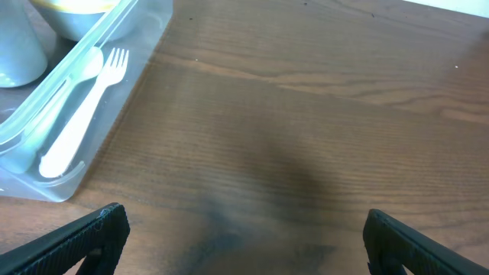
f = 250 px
Taken left-right from the claw, the fork is located 15.2 cm to the left.
The scene depth at the fork is 22.5 cm.
